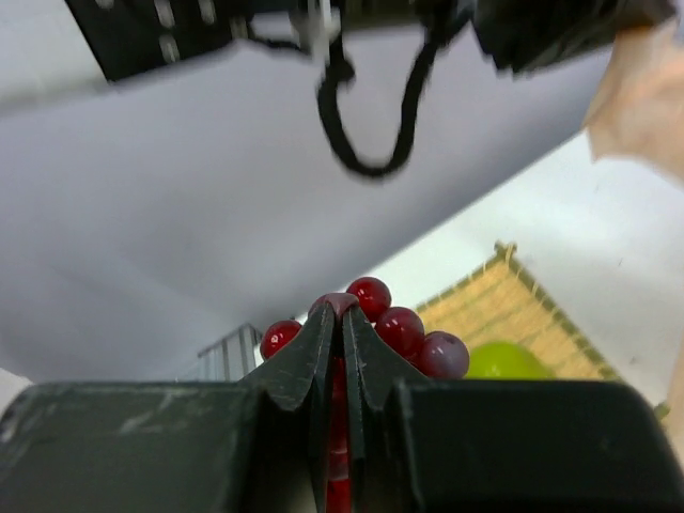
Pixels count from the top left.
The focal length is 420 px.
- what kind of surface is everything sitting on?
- a plain white surface
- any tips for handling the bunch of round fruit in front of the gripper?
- grip it gently so the fruit doesn't get squashed or come loose.
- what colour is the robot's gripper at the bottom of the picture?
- black
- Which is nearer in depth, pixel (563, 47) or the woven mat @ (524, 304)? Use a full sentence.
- In this photo, of pixel (563, 47) and the woven mat @ (524, 304), the one closer to the camera is pixel (563, 47).
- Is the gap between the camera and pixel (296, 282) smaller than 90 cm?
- yes
